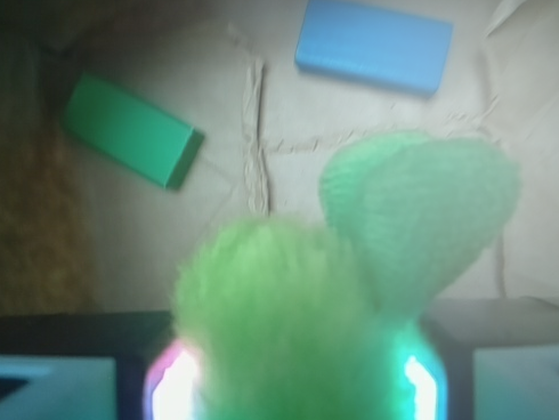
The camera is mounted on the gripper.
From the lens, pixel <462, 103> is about 165 mm away.
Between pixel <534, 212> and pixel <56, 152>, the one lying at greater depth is pixel <56, 152>.
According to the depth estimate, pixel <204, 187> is 180 mm from the camera.
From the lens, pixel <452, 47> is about 165 mm away.
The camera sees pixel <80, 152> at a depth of 185 mm.
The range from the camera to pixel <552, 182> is 158 mm.
